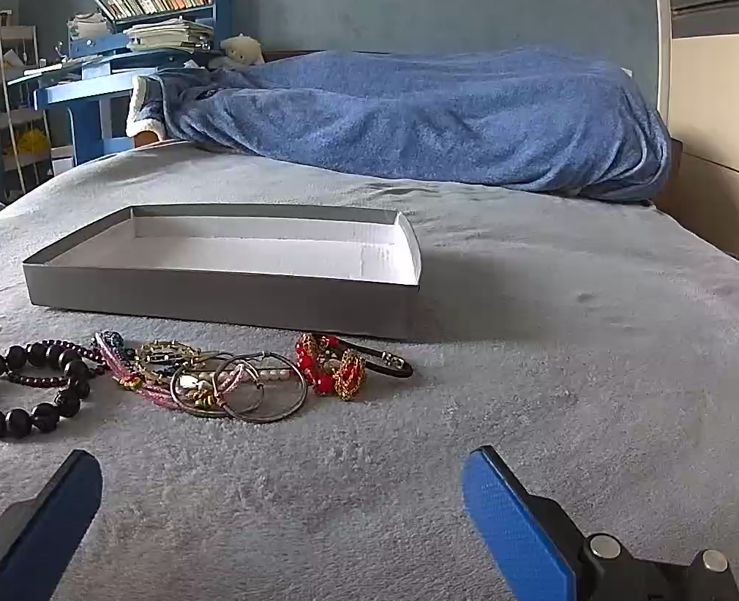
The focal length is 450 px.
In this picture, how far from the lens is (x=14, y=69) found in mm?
1457

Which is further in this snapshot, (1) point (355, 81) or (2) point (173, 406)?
(1) point (355, 81)

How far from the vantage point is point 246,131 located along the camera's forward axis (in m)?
1.033

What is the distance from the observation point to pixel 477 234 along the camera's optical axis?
21.50 inches

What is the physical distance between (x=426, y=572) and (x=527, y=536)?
72 millimetres

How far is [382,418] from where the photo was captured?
212 mm

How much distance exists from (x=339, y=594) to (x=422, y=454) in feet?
0.261

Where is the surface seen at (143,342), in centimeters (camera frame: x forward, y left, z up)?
(25.3, 13.9, -2.5)

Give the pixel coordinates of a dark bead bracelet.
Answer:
[28,389]

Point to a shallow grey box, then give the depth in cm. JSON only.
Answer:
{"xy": [225, 294], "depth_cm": 26.9}

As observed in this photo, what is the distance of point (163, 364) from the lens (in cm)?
22.5

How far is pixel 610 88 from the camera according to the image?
2.934ft

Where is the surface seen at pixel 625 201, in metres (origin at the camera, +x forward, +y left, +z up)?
(0.937, -0.624, 0.239)

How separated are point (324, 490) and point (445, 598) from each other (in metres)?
0.065

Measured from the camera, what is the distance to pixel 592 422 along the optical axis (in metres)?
0.218

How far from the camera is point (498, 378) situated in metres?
0.252

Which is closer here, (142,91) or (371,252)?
(371,252)

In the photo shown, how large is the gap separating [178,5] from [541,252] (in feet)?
5.641

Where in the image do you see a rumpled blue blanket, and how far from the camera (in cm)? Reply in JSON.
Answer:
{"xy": [430, 122], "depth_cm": 98.9}

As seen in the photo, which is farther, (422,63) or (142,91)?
(422,63)
